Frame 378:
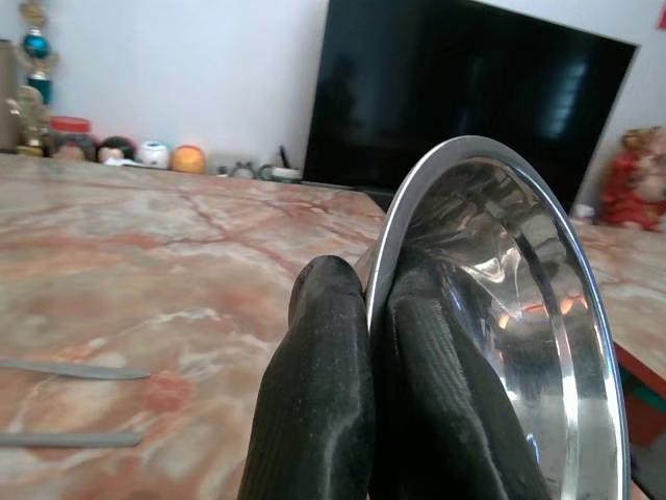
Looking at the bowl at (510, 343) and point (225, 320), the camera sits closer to the bowl at (510, 343).
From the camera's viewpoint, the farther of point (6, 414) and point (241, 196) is point (241, 196).
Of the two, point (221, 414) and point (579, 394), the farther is point (221, 414).
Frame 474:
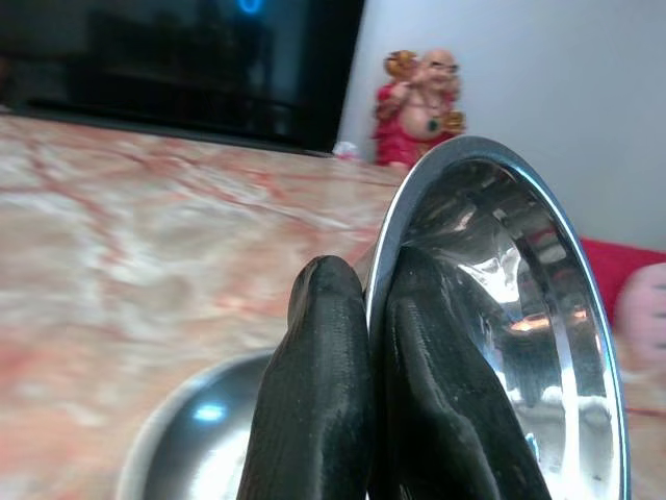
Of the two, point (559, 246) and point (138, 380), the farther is point (138, 380).
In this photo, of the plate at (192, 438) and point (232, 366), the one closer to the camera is the plate at (192, 438).
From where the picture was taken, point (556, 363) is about 17 centimetres away.
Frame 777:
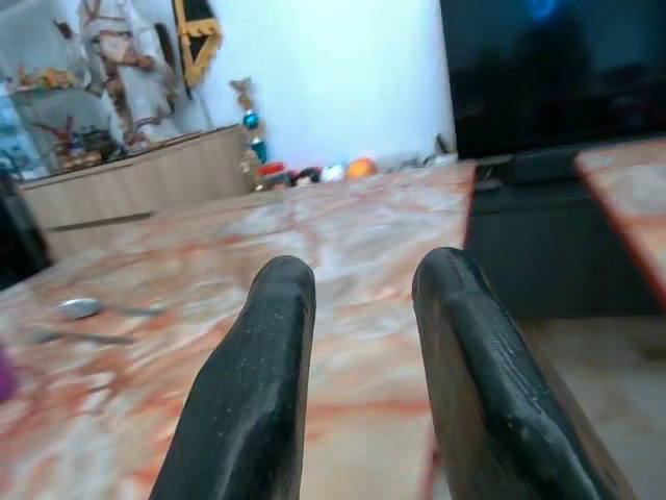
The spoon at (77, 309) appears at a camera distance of 57 centimetres.
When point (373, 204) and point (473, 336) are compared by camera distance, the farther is point (373, 204).
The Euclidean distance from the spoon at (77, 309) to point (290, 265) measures 59 centimetres.
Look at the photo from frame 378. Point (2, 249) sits 45 centimetres from the camera.
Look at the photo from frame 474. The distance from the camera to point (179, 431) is 23 centimetres.
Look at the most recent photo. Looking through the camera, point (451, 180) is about 83 centimetres away.
